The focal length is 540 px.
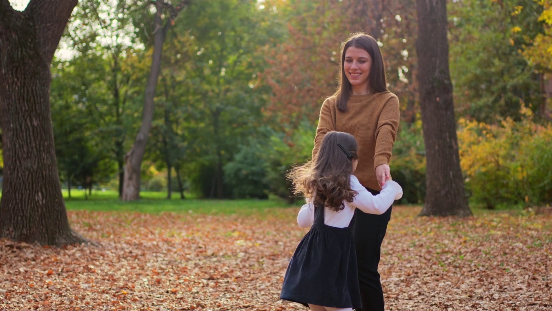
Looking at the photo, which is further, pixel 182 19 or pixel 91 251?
pixel 182 19

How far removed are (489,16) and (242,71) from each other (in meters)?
15.9

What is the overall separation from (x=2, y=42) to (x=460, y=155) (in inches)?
445

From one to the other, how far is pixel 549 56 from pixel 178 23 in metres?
14.9

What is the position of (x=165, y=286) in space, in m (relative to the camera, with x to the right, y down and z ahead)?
(-1.16, 1.37, 5.72)

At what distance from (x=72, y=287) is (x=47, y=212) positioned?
87.8 inches

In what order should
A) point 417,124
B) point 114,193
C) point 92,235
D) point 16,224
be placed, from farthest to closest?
point 114,193
point 417,124
point 92,235
point 16,224

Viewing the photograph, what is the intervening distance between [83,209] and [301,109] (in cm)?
758

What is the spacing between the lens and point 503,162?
13.2 meters

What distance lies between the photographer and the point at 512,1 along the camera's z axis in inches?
519

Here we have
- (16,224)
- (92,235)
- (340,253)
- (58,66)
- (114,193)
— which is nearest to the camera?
(340,253)

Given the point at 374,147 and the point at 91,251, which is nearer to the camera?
the point at 374,147

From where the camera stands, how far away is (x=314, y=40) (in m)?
17.9

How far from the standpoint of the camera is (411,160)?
17.3 metres

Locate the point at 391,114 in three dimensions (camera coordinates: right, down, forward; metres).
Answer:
(0.73, -0.26, 3.41)

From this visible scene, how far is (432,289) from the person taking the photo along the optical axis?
547 centimetres

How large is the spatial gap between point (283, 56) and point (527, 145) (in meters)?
8.32

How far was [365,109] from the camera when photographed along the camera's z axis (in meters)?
3.52

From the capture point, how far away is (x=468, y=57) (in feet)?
73.4

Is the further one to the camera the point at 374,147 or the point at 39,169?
the point at 39,169

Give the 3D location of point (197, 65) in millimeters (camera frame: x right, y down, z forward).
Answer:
(-3676, -4180, 25406)

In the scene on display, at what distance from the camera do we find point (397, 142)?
17.5m

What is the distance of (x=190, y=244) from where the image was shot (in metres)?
9.13
